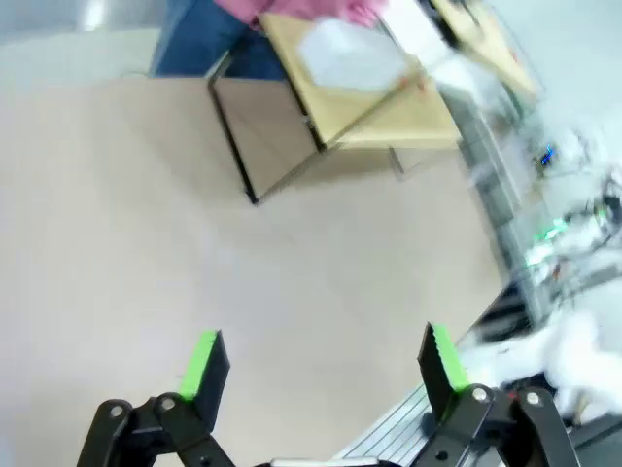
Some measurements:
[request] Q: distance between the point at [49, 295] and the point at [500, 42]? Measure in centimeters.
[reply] 66.0
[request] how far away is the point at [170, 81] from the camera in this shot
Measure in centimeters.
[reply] 46.1
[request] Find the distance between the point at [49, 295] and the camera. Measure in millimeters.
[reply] 290
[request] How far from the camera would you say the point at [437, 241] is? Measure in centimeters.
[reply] 77.5
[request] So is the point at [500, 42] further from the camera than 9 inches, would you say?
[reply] yes
